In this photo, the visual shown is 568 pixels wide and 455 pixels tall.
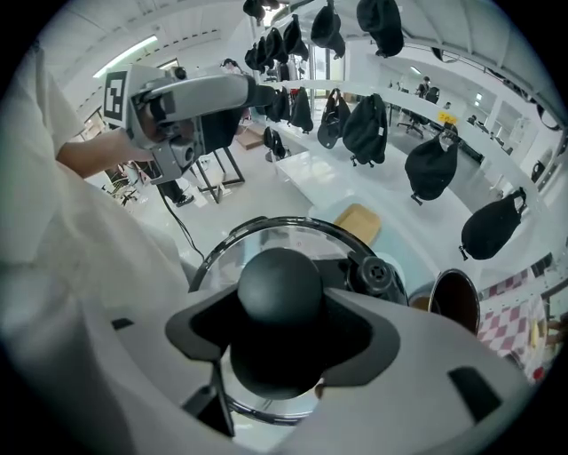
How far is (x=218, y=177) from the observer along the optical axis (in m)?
1.746

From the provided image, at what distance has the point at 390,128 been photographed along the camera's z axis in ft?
6.717

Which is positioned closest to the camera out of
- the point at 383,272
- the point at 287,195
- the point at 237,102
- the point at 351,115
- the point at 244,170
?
the point at 237,102

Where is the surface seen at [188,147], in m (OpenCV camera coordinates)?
(-0.115, -0.092, 0.132)

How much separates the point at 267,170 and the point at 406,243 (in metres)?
1.761

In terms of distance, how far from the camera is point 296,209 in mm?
1366

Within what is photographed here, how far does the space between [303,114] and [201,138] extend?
29.40 inches

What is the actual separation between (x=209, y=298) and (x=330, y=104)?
78.2 cm

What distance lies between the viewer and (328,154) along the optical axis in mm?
699

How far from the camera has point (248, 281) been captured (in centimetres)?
9.3

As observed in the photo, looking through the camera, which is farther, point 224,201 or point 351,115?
point 224,201

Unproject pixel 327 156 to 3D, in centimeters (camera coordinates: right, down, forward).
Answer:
(25.3, -37.6, 69.5)

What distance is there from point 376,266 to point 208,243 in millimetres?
1398

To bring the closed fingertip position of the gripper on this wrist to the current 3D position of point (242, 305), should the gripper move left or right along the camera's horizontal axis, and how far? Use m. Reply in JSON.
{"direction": "left", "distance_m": 0.022}

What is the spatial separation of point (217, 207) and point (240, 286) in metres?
1.572

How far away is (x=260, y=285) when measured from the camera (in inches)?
3.58

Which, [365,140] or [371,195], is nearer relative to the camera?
[365,140]

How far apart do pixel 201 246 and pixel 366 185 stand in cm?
141.8

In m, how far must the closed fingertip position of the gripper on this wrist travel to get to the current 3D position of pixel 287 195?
1.418

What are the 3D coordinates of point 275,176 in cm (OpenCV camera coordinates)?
(-8.9, -60.9, 169.0)

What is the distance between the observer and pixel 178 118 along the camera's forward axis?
7.7 centimetres

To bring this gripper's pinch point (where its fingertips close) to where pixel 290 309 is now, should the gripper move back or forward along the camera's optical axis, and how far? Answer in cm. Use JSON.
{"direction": "back", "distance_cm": 2.3}

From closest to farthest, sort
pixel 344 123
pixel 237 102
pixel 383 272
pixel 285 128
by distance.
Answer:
pixel 237 102 → pixel 383 272 → pixel 344 123 → pixel 285 128

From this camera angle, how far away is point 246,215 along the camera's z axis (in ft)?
4.496

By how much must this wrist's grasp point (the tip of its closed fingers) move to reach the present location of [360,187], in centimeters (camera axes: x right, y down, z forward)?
(35.2, -21.2, 42.4)

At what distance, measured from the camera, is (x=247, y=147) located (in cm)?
219.8

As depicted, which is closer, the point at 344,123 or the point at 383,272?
the point at 383,272
